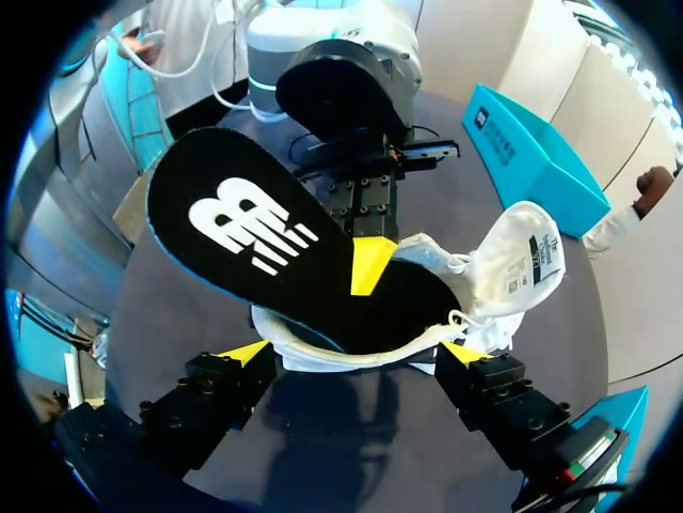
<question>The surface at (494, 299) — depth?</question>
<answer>14.3 centimeters.</answer>
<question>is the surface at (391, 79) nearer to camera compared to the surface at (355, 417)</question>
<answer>Yes.</answer>
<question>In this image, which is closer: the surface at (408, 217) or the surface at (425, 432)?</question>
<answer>The surface at (425, 432).</answer>
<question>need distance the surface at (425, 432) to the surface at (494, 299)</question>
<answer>16.3 centimeters.</answer>
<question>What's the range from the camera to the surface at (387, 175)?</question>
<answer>13.8 centimeters.</answer>
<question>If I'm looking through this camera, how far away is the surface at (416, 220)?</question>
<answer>30.8 centimeters.</answer>
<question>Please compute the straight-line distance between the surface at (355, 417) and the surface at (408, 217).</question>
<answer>26.1 centimeters.</answer>
